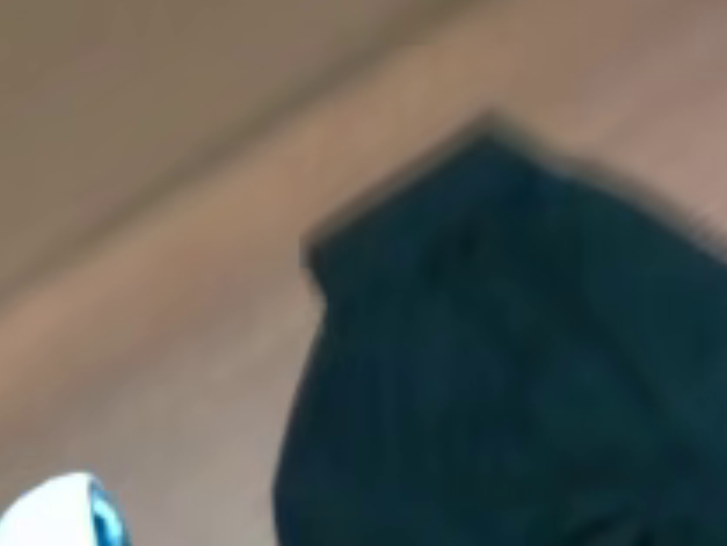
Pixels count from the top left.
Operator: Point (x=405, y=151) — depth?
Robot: Approx. 827 mm.
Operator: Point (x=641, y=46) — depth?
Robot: Approx. 837 mm.
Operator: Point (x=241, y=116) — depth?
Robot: Approx. 846 mm.
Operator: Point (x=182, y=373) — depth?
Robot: Approx. 754 mm.
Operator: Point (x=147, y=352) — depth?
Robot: Approx. 768 mm.
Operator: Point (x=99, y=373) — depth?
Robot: Approx. 766 mm.
